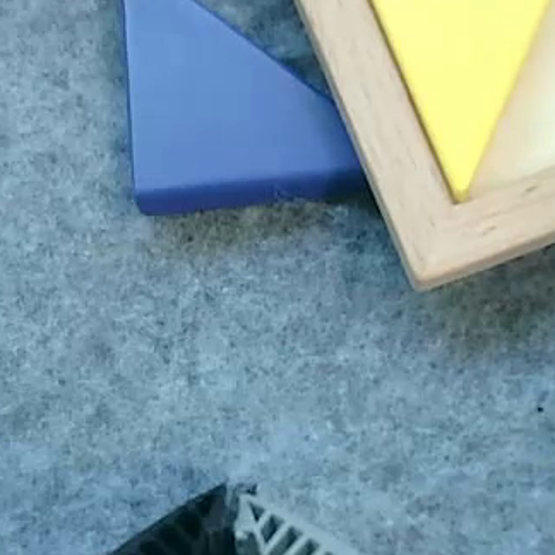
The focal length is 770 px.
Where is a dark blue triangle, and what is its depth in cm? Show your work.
Location: (220, 112)
Endpoints: (127, 100), (314, 87)
Span in the image = sqrt((314 - 127)**2 + (100 - 87)**2) = 187 px
Actual span ~ 3.2 cm
Depth = focal length * actual span / span in the image = 770 * 3.2 / 187 = 13.2 cm
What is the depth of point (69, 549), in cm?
14.0
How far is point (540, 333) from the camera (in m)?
0.127
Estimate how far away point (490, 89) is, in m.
0.120
